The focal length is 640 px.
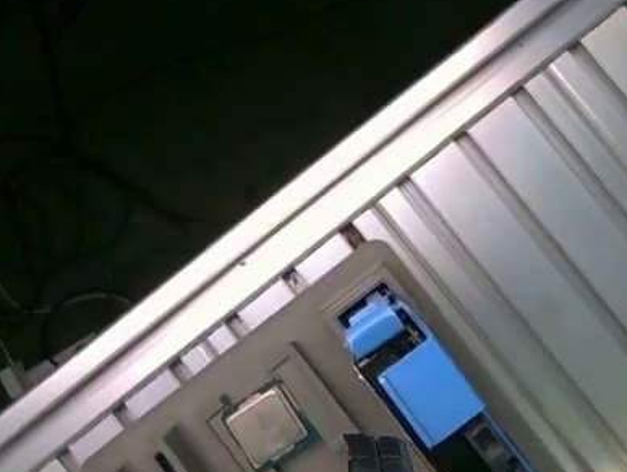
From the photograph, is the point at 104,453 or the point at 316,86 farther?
the point at 316,86

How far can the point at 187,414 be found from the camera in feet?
1.127

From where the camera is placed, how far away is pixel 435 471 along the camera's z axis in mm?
192

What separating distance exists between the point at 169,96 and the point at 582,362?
1007mm

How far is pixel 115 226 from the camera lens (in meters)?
1.203

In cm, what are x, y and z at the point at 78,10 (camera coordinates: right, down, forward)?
(-44.2, -42.5, 120.6)

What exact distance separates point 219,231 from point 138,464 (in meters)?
0.856

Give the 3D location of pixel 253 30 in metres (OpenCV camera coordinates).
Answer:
(-0.111, -0.384, 1.188)

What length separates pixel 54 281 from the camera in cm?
121.2

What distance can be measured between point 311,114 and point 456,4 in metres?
0.338

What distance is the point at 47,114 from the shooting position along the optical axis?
3.981 ft

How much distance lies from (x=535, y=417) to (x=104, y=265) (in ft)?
3.286

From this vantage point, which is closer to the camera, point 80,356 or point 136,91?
point 80,356

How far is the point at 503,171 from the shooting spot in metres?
0.343

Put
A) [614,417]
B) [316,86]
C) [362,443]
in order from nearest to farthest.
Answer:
[362,443] < [614,417] < [316,86]

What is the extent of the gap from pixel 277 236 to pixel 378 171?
0.065 meters

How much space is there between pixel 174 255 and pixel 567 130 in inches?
37.16

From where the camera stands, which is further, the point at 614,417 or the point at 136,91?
the point at 136,91

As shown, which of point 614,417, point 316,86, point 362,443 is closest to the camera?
point 362,443

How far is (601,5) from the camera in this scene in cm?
33.9

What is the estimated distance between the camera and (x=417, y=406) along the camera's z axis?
0.617ft

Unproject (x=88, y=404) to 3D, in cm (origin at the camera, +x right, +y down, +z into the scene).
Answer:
(-12.3, 9.2, 35.6)

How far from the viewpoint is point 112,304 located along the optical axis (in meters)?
1.201
